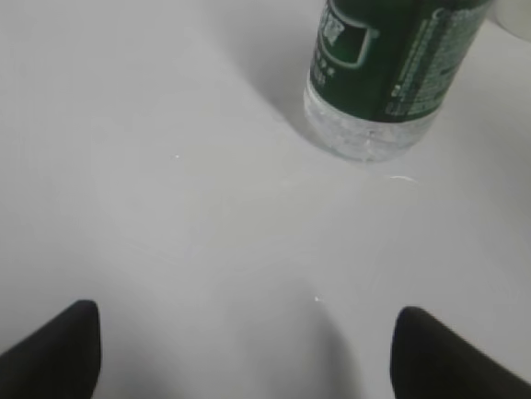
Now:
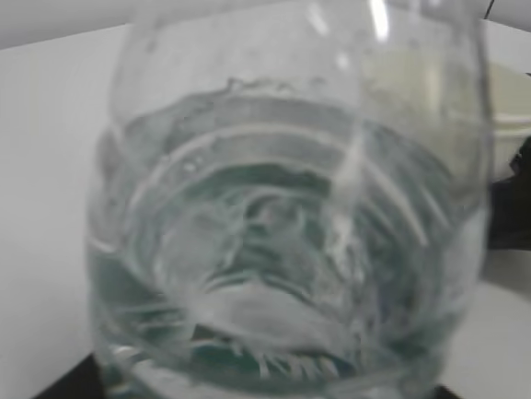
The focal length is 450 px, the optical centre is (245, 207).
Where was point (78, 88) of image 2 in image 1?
out of view
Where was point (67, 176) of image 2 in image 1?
out of view
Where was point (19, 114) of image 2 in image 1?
out of view
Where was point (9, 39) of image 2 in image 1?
out of view
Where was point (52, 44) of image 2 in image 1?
out of view
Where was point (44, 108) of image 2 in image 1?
out of view
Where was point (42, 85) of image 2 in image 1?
out of view
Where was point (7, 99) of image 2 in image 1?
out of view
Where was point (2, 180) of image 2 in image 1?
out of view
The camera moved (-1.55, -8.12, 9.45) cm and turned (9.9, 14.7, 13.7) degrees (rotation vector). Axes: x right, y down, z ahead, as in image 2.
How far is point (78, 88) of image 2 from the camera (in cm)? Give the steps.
In image 1: out of view, so can't triangulate
Depth ≈ 33.5 cm
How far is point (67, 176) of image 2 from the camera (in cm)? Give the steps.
In image 1: out of view, so can't triangulate
Depth ≈ 25.2 cm
